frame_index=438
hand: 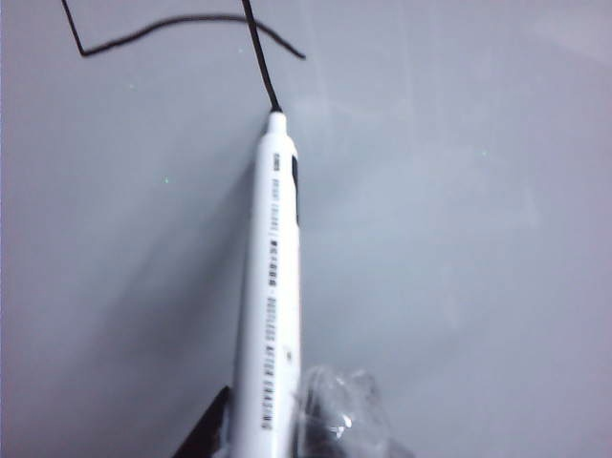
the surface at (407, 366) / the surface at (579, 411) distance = 0.086 m
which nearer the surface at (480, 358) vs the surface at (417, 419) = the surface at (480, 358)
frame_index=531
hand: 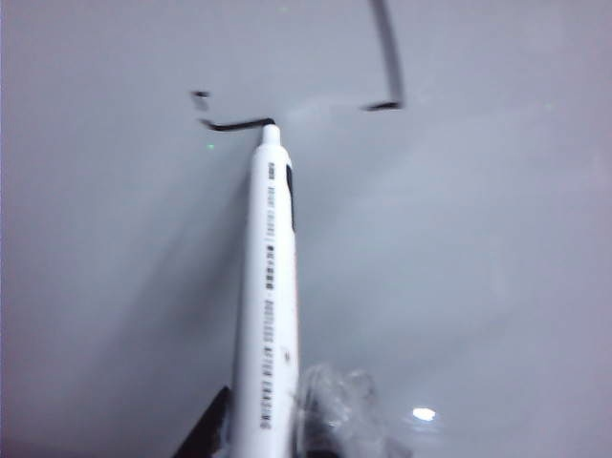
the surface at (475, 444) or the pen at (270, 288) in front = the pen at (270, 288)
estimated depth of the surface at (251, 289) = 0.111 m
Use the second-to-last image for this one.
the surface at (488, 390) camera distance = 0.215 m
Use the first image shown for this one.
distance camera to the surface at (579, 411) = 0.212 m
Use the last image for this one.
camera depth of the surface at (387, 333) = 0.205 m
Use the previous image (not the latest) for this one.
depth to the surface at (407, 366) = 0.216 m
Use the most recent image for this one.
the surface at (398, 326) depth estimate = 0.201 m
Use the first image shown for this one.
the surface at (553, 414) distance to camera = 0.216 m
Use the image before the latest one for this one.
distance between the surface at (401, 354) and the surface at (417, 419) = 0.051 m
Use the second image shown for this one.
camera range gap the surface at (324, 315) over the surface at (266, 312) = 0.102 m
